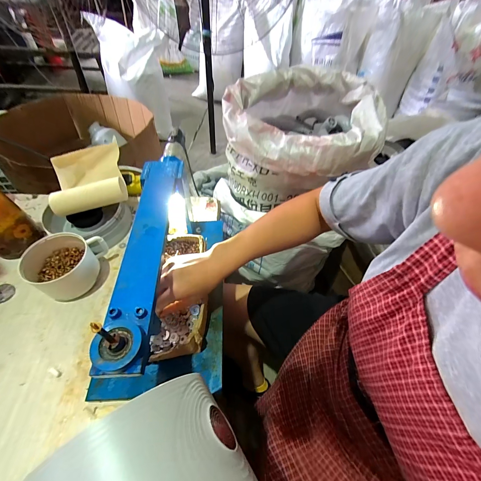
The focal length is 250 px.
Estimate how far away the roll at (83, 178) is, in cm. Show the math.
Endpoints: (48, 202), (125, 182)
Actual size: about 17.3 cm
Size in the image = sqrt((125 - 48)^2 + (202 - 182)^2) = 80 px
Depth = focal length * actual size / size in the image = 250 * 17.3 / 80 = 54.1 cm
